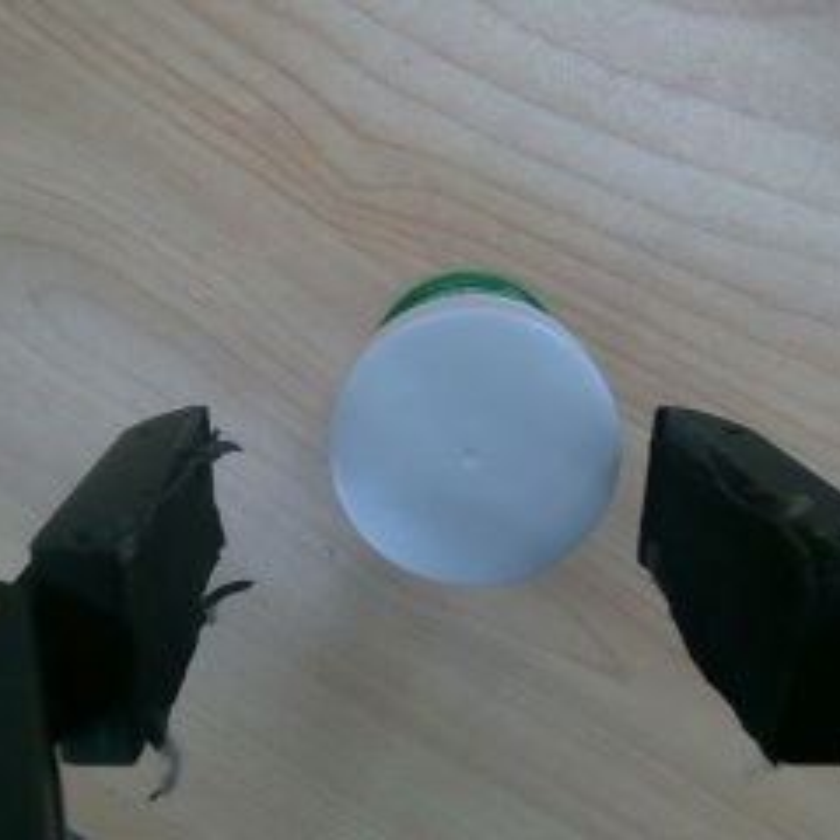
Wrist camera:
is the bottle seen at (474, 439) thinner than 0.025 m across No
